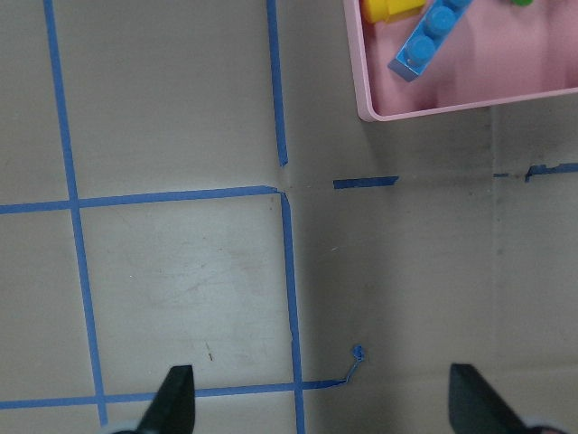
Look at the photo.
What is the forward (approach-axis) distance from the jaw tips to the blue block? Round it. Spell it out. Twenty-six centimetres
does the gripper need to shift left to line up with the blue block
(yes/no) No
